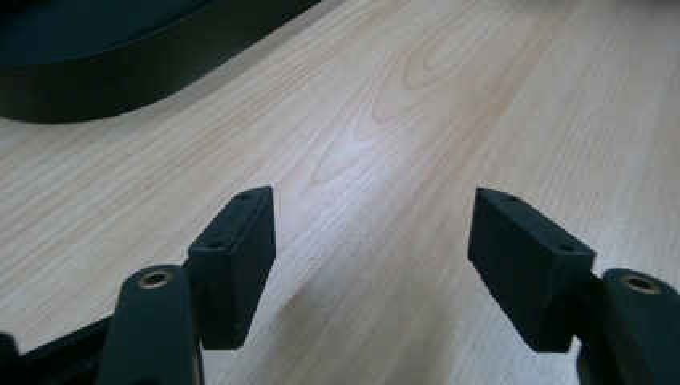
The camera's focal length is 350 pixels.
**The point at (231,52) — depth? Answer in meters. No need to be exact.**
That's 0.19 meters.

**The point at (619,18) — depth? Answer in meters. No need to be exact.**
That's 0.21 meters.

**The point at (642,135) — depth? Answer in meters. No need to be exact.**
That's 0.16 meters.

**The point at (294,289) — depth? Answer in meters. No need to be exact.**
That's 0.12 meters.

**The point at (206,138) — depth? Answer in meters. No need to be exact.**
That's 0.16 meters.

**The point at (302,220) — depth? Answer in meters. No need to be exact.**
That's 0.13 meters.

